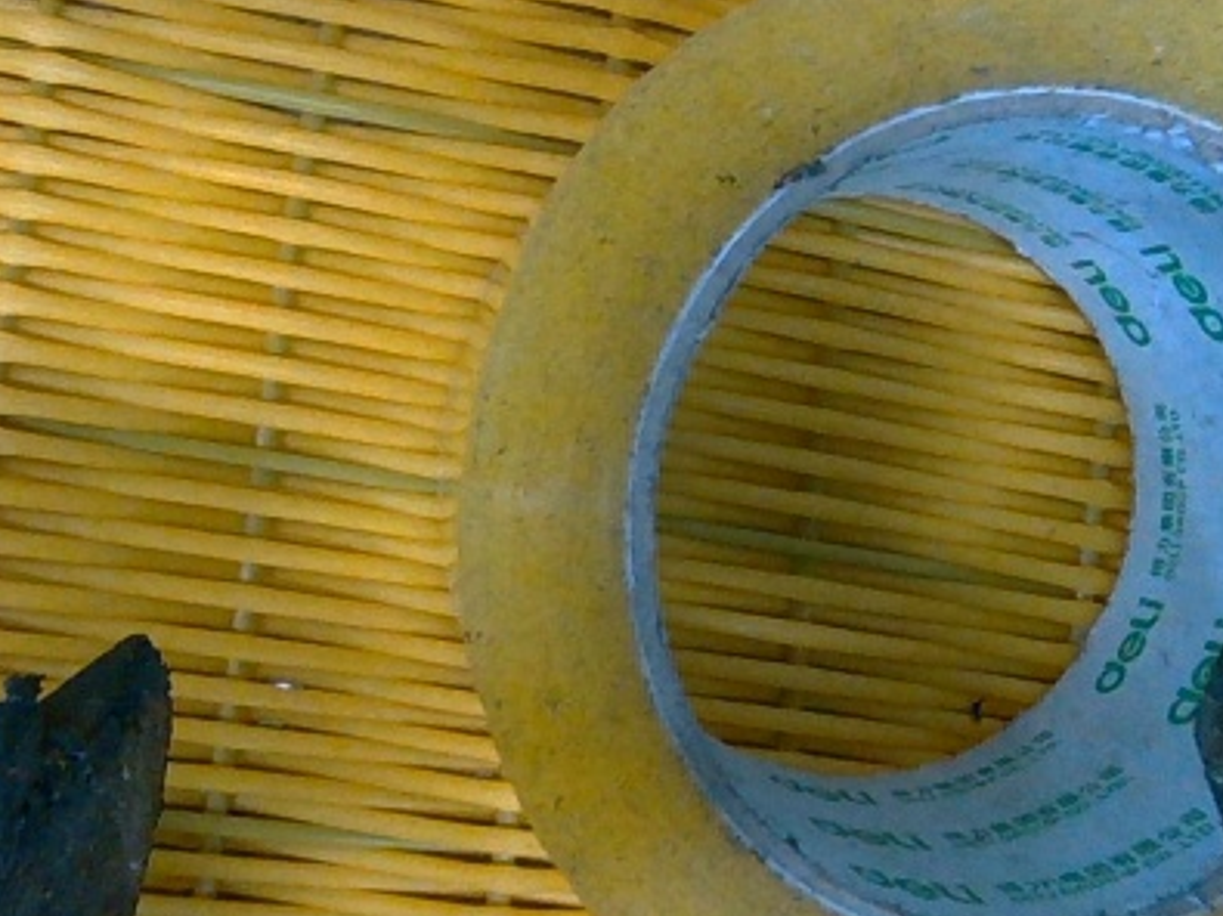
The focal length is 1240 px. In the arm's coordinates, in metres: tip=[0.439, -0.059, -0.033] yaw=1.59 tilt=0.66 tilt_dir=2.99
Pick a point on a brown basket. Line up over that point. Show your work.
Brown basket: at (41, 317)
Where the gripper would land: (663, 681)
Error right in the picture ~ -0.066 m
Error up in the picture ~ 0.040 m
Picture right, in the arm's axes = (cos(yaw), sin(yaw)) = (cos(1.59), sin(1.59)) = (-0.019, 1.000)
Picture up, in the arm's axes = (-sin(yaw), cos(yaw)) = (-1.000, -0.019)
Move = error right * picture right + error up * picture up = -0.066 * (-0.019, 1.000) + 0.040 * (-1.000, -0.019) = (-0.039, -0.067) m
Target = tip + move = (0.439, -0.059) + (-0.039, -0.067) = (0.400, -0.126) m
Distance to move = sqrt((-0.039)**2 + (-0.067)**2) = 0.078 m
Lined up before the move (within 0.02 m)? 0.078 >= 0.02, so no
